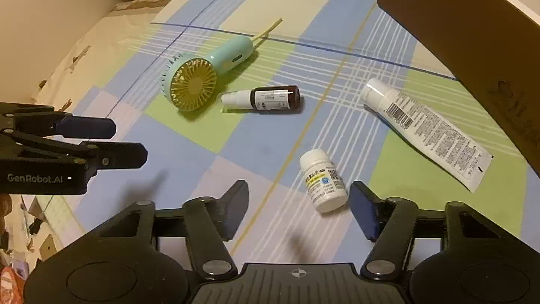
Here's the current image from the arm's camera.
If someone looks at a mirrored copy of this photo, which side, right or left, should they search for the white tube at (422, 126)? Left.
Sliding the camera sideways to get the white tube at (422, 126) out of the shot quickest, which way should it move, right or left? Left.
